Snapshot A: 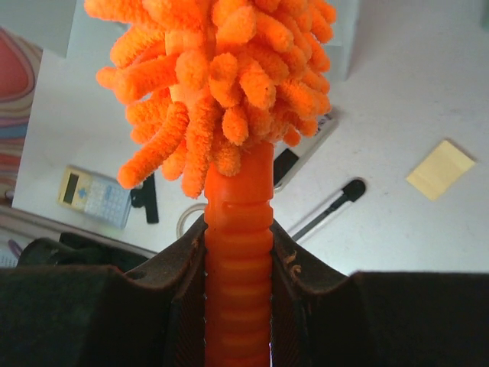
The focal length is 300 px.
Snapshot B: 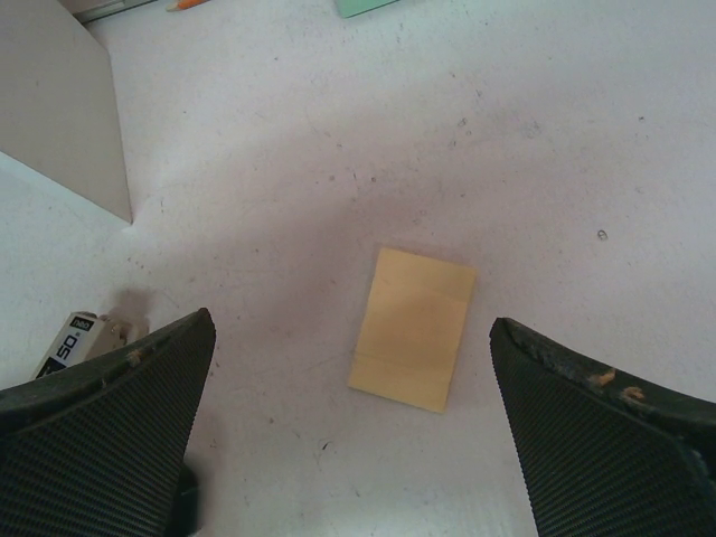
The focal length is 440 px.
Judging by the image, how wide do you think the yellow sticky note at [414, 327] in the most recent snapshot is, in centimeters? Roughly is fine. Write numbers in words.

Five centimetres.

